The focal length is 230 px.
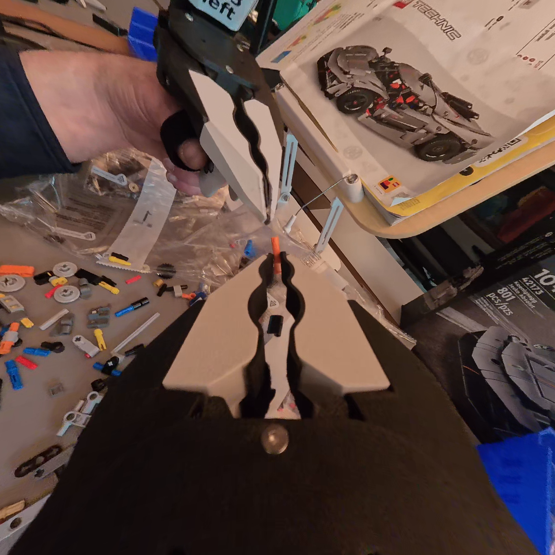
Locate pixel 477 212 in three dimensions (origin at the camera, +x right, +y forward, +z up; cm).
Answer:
(119.3, 138.5, 38.6)

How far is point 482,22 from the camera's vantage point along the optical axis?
272 millimetres

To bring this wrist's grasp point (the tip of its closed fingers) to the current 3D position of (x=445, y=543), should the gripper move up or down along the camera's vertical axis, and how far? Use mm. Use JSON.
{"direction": "down", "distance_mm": 57}

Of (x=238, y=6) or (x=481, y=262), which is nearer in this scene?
(x=238, y=6)

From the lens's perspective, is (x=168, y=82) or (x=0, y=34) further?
(x=0, y=34)

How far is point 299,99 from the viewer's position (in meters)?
0.296

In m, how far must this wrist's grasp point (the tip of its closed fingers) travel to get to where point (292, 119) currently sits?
0.242

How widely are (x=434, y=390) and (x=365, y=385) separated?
0.060 feet

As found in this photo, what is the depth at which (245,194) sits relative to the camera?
0.141m

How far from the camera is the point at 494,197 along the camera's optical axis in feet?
4.600

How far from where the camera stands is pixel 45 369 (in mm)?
193

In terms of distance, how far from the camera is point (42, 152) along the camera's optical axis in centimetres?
19.7

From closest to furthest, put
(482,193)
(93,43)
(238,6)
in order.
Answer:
1. (238,6)
2. (482,193)
3. (93,43)

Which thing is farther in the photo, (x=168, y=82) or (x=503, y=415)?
(x=503, y=415)

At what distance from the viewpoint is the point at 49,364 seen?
7.72 inches

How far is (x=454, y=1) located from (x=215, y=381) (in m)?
0.444

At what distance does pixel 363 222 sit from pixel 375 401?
21.5 centimetres

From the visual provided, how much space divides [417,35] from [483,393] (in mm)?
464

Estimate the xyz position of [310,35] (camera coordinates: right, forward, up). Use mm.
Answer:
(51, 367, 381)

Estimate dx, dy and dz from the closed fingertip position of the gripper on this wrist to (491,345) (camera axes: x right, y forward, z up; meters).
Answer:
(0.288, 0.161, -0.107)

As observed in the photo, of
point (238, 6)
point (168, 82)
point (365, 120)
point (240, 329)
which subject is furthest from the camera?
point (365, 120)

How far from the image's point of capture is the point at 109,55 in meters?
0.184

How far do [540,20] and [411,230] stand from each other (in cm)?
28.3

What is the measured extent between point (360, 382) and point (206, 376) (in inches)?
1.69

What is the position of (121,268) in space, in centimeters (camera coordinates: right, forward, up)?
(-17.0, 25.5, 1.0)

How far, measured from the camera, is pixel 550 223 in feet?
0.927

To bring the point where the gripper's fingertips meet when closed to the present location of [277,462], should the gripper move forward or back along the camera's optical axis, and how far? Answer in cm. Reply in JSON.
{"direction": "back", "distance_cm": 10.7}
